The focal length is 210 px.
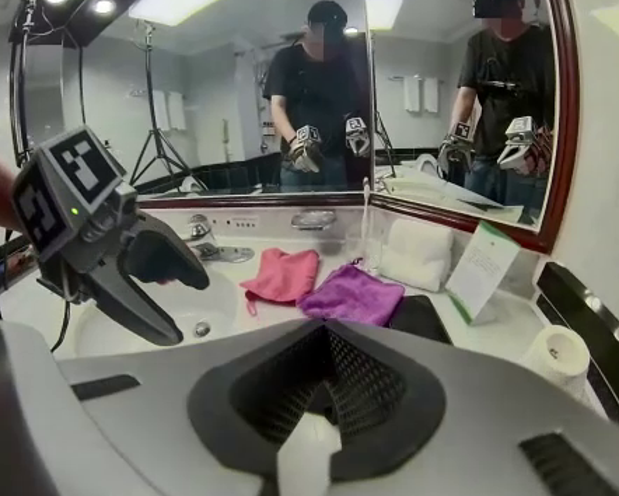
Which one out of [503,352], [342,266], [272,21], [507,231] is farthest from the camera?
[272,21]

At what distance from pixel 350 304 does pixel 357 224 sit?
239 mm

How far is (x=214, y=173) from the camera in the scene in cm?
206.8

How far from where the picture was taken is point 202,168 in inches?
80.58

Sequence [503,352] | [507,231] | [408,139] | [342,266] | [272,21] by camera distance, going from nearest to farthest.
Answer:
[503,352] < [507,231] < [342,266] < [272,21] < [408,139]

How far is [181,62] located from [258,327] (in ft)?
8.183

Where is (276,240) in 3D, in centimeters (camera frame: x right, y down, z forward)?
(-9.4, -2.1, 60.1)

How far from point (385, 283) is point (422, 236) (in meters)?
0.115

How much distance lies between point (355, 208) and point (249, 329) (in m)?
0.353

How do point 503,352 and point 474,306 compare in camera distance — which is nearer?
point 503,352

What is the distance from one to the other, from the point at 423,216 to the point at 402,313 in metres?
0.198

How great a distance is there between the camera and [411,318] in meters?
0.304

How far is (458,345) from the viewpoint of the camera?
0.256 m

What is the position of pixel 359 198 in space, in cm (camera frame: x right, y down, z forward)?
(12.0, -11.9, 49.1)

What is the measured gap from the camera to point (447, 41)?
129.5cm

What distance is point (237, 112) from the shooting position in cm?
173.9

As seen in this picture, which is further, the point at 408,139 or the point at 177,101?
the point at 408,139

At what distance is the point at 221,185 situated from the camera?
2134 mm

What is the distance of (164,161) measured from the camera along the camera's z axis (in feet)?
3.223

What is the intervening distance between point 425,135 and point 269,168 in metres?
1.886

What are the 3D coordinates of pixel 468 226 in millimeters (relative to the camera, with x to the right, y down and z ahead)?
(286, -30, 321)

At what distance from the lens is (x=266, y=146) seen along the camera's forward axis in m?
2.339

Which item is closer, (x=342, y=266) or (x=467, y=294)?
(x=467, y=294)
